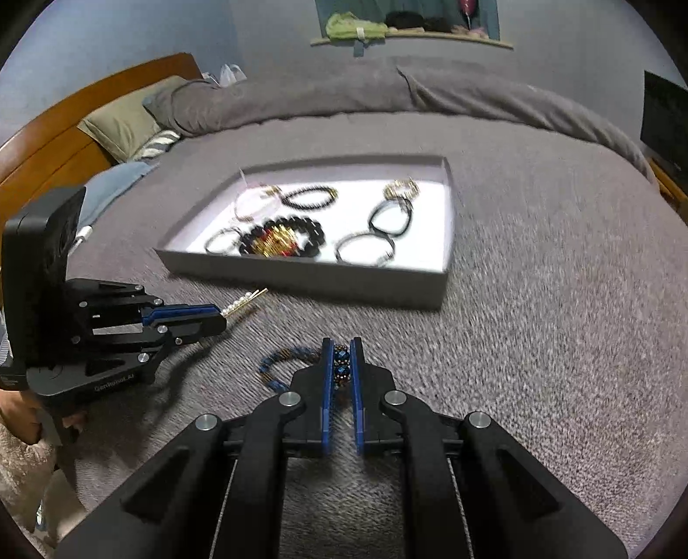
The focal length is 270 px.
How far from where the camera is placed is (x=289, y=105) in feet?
2.215

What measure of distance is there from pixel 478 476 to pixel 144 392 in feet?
0.712

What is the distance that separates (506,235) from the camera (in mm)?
213

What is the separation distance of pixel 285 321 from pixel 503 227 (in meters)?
0.215

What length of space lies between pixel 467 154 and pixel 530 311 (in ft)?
0.994

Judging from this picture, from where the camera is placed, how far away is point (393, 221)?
0.818 feet

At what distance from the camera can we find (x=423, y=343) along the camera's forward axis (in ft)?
0.509

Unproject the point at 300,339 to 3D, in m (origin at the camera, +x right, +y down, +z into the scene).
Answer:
(-0.029, 0.040, 0.176)

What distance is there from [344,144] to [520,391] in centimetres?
45.9

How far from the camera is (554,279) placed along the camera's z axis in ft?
0.553

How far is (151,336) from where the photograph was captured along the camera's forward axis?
130 millimetres

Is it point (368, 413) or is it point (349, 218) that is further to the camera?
point (349, 218)

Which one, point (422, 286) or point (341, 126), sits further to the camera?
point (341, 126)

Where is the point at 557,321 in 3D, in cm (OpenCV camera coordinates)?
(14.9, 2.9, 14.2)

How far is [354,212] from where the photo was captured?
273 millimetres

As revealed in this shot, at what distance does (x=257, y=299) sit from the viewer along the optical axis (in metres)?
0.209

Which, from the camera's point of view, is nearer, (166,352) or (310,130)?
(166,352)

